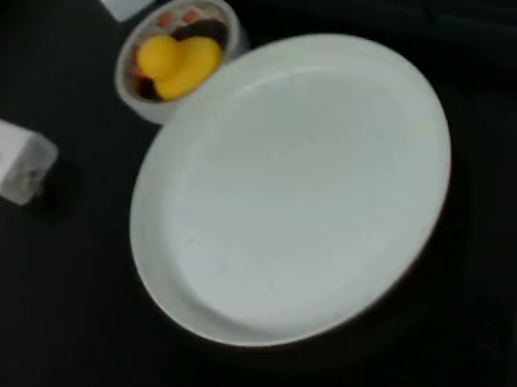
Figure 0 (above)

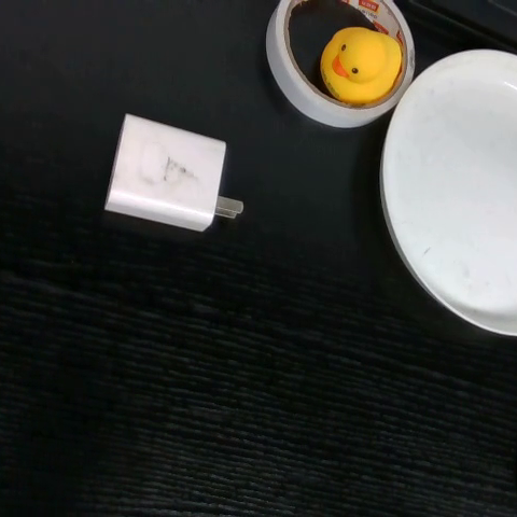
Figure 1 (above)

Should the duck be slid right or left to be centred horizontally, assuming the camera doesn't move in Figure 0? right
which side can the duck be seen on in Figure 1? right
